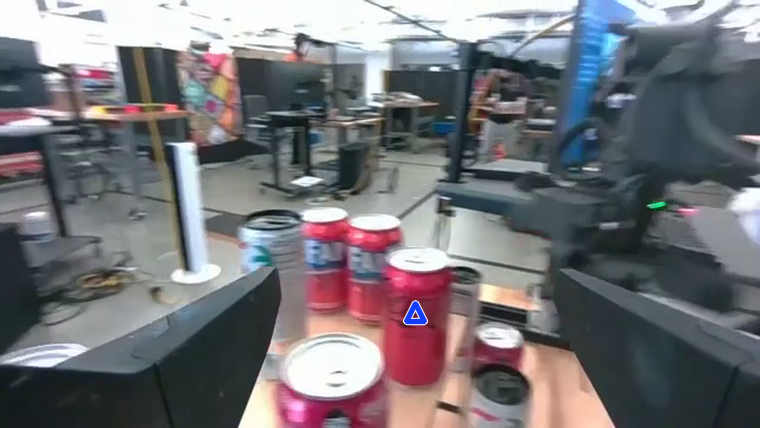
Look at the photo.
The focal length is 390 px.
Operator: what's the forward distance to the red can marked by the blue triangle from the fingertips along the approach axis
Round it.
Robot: 0.19 m.
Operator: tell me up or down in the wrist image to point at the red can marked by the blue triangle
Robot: Down.
